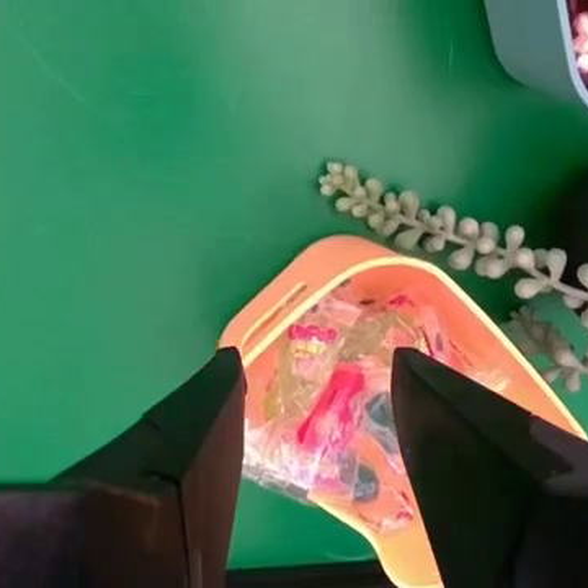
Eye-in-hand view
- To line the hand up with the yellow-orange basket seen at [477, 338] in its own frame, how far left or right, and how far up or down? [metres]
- 0.066 m to the right and 0.027 m down
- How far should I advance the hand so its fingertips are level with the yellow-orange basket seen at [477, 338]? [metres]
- around 0.077 m
